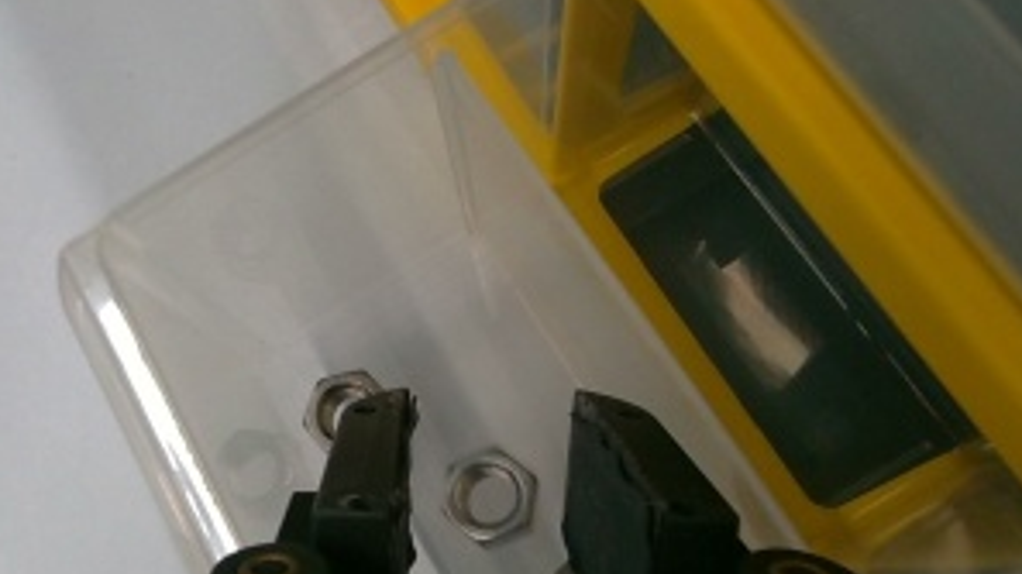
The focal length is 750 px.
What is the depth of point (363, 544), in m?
0.070
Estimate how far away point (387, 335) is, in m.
0.224
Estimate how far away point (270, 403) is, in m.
0.223
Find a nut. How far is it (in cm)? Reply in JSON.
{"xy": [486, 496], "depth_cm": 20.6}
